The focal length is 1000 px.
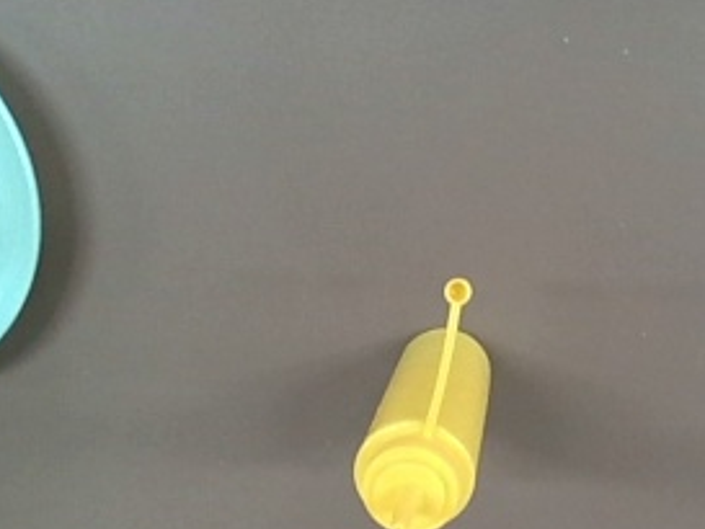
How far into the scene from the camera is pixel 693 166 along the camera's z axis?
0.476 m

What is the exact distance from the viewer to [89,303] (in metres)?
0.546

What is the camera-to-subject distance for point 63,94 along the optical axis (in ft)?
1.720

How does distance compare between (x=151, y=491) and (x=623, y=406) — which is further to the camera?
(x=151, y=491)

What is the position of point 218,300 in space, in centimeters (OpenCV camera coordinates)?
(-6.8, 2.0, 53.3)

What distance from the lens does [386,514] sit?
374 millimetres

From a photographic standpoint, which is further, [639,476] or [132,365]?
[132,365]

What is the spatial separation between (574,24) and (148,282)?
25.0 cm

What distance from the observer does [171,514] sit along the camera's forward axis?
1.852 feet

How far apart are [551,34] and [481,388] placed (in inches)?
6.64

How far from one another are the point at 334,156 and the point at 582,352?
0.520 ft

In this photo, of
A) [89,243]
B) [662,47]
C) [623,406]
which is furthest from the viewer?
[89,243]

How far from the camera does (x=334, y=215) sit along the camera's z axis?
1.682ft

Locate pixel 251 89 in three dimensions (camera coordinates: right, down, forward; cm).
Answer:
(-4.7, -8.3, 50.7)

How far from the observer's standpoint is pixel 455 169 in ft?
1.631

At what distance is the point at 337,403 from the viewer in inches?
21.01

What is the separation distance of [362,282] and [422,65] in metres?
0.110

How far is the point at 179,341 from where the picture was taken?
54.2cm

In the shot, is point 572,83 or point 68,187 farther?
point 68,187

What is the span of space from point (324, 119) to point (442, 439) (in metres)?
0.192

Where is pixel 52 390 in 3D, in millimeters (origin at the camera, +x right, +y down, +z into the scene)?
(-161, 70, 561)

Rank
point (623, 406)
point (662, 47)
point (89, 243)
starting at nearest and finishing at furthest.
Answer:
point (662, 47) < point (623, 406) < point (89, 243)

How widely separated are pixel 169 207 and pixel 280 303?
7.3 cm
